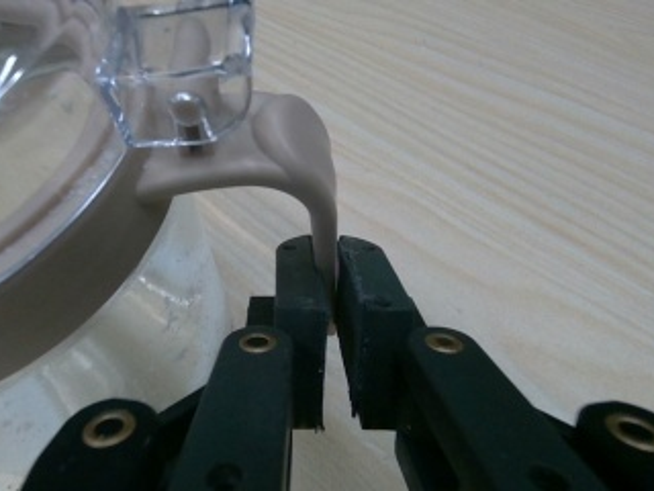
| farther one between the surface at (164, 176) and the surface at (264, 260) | The surface at (264, 260) |
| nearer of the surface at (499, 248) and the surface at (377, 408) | The surface at (377, 408) |
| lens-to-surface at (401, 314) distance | 7.5 cm |
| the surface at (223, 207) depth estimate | 16.7 cm |
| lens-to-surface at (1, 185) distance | 16.7 cm |
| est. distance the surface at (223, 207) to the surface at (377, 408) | 11.0 cm |
